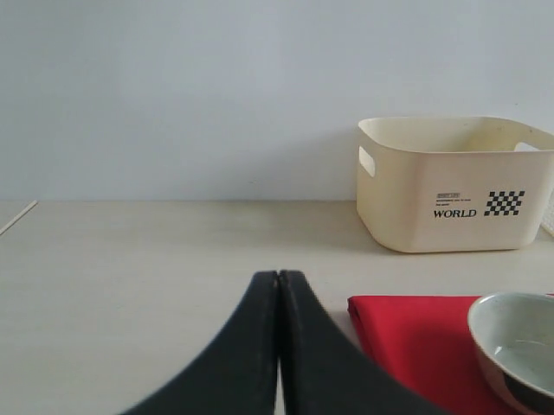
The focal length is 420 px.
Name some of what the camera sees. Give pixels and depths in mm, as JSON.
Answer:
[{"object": "bowl", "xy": [514, 346], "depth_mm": 343}]

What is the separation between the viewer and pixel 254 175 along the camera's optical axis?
64.8 centimetres

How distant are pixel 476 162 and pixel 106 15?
482 mm

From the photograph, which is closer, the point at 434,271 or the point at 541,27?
the point at 434,271

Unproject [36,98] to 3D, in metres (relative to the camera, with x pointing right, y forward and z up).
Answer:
(-0.332, 0.598, 0.126)

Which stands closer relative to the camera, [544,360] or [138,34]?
[544,360]

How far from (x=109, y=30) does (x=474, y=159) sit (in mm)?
473

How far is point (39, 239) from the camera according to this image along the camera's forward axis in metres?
0.55

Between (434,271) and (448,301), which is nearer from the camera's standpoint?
(448,301)

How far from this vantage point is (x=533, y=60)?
22.78 inches

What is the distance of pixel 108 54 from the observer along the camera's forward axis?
1.881 ft

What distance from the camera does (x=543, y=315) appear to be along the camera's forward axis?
340mm

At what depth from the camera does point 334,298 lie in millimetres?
438

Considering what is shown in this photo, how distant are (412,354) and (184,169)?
0.42m

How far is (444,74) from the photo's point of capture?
0.59m

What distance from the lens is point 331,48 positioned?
56.9 centimetres

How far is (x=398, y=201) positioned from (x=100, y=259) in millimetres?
355

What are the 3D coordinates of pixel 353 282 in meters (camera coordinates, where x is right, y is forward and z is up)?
(0.085, 0.464, -0.102)
